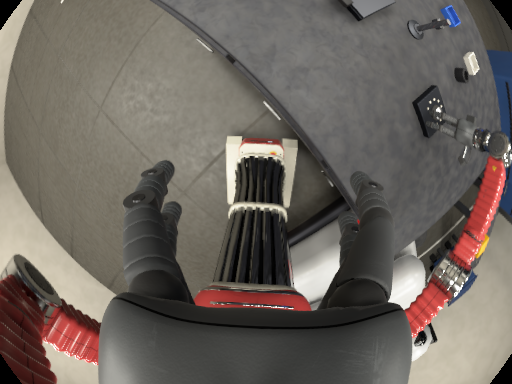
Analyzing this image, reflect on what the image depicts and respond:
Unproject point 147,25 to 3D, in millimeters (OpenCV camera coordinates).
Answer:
(-852, -1307, 814)

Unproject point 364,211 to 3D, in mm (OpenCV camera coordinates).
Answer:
(56, 10, 82)

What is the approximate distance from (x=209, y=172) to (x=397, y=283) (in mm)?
1543

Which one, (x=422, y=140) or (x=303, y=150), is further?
(x=303, y=150)

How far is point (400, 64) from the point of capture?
12.06 inches

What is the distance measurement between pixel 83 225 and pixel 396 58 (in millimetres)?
3643

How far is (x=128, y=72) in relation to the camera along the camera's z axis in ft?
3.30

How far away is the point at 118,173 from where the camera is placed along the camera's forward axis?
4.813 ft

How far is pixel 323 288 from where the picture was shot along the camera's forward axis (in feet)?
3.39

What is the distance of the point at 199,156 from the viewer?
4.489 ft

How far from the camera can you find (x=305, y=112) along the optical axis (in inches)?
16.18

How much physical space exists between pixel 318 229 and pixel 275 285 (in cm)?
84.3

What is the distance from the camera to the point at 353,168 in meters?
0.47

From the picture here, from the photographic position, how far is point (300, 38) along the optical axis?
31.7 centimetres

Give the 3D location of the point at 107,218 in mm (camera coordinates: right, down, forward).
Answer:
(-1916, 342, 1789)

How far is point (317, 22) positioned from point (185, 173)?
4.583 ft

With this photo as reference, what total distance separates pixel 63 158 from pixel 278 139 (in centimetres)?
266.7

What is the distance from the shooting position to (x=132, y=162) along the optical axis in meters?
1.41

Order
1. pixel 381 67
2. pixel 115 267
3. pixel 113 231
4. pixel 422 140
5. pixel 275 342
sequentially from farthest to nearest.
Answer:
pixel 115 267
pixel 113 231
pixel 422 140
pixel 381 67
pixel 275 342

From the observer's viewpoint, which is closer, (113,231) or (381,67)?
(381,67)

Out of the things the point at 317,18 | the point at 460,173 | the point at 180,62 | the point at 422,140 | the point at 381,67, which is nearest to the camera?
the point at 317,18

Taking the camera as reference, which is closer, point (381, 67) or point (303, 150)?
point (381, 67)

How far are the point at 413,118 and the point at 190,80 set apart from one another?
1313mm
